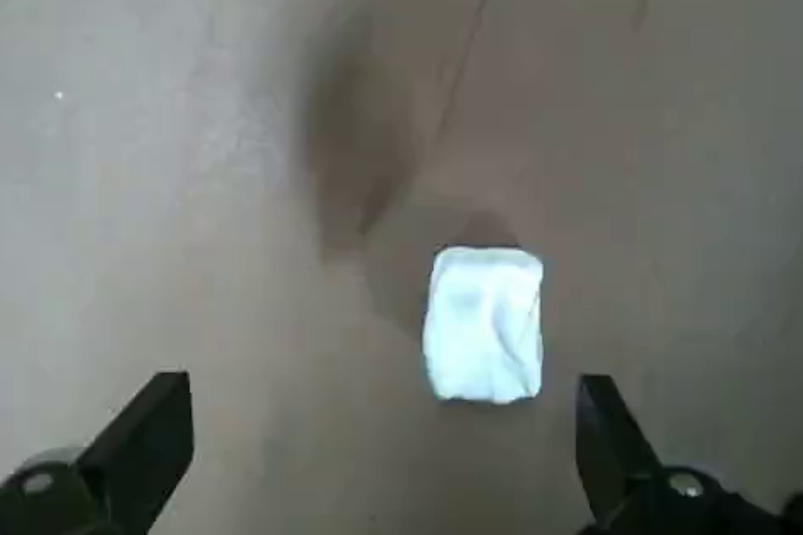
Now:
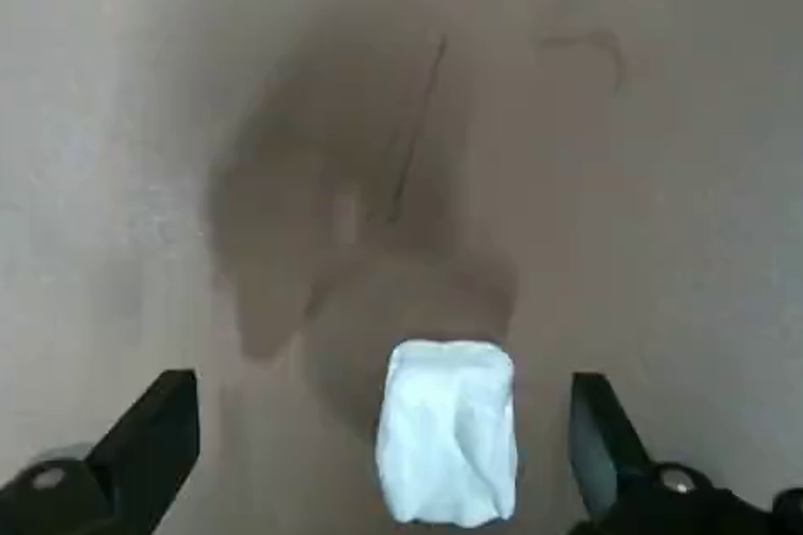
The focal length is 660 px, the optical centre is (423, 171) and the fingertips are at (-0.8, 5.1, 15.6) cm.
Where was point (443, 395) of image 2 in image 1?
[484, 289]
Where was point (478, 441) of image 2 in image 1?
[511, 330]
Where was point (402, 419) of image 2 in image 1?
[446, 310]
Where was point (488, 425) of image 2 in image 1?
[520, 317]
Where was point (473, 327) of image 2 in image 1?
[507, 234]
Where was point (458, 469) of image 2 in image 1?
[494, 354]
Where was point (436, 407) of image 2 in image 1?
[476, 301]
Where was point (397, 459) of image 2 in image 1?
[441, 343]
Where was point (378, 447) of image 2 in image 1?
[426, 332]
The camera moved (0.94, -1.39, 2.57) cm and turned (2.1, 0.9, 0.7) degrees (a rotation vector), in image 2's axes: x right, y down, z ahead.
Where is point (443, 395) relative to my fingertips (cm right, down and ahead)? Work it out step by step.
Same point in image 1: (484, 289)
Lens distortion: small
With the camera's turn undone = (484, 289) rotated by (-2.1, -0.9, -0.7) degrees = (476, 313)
Parallax in y = 313 - 395 = -82 px
Pixels from centre = 313 - 171 = 142 px
Depth = (focal length * move down - pixels from centre * move ahead) / parallax = (660 * (-1.39) - 142 * 2.57) / (-82) = (-917.4 - 364.94) / (-82) = -1282.34 / (-82) = 15.6 cm
Right of the camera = (x - centre x) * depth / focal length = (443 - 423) * 15.6 / 660 = 0.5 cm
Down from the camera = (y - centre y) * depth / focal length = (395 - 171) * 15.6 / 660 = 5.3 cm
From the fingertips = (right, down, depth) - fingertips = (0.5, 5.3, 15.6) - (-0.8, 5.1, 15.6) = (1.3, 0.2, 0.0) cm
If I closed now, would that point be between the fingertips? yes
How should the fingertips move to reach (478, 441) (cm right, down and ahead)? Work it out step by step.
Same point in image 1: (511, 330)
Lens distortion: small
With the camera's turn undone = (511, 330) rotated by (-2.1, -0.9, -0.7) degrees = (503, 354)
Parallax in y = 354 - 441 = -87 px
Pixels from centre = 354 - 171 = 183 px
Depth = (focal length * move down - pixels from centre * move ahead) / parallax = (660 * (-1.39) - 183 * 2.57) / (-87) = (-917.4 - 470.31) / (-87) = -1387.71 / (-87) = 16.0 cm
Right of the camera = (x - centre x) * depth / focal length = (478 - 423) * 16.0 / 660 = 1.3 cm
Down from the camera = (y - centre y) * depth / focal length = (441 - 171) * 16.0 / 660 = 6.5 cm
From the fingertips = (right, down, depth) - fingertips = (1.3, 6.5, 16.0) - (-0.8, 5.1, 15.6) = (2.1, 1.4, 0.4) cm
If I closed now, would that point be between the fingertips? maybe
